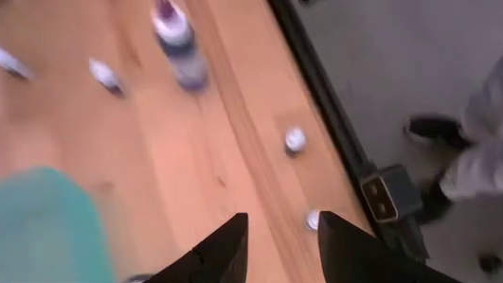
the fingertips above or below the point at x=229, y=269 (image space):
Above
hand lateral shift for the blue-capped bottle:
Left: 0.084 metres
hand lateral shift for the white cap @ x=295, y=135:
Right: 0.024 metres
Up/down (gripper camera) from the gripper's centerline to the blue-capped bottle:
Up
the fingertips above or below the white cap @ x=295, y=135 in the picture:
Below
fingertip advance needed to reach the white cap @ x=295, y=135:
0.197 metres
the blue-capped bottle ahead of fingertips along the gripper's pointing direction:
0.196 metres
